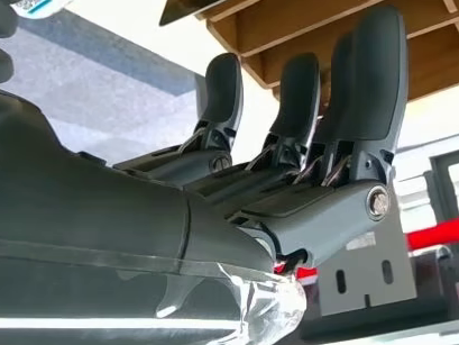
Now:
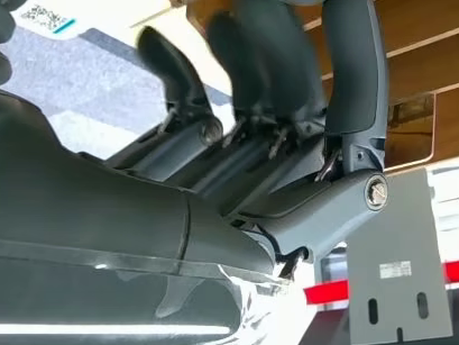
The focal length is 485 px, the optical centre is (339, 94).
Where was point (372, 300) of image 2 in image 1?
[339, 271]
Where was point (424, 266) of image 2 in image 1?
[387, 235]
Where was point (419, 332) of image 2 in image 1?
[385, 296]
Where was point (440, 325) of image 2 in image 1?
[404, 288]
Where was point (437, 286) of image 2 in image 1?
[400, 253]
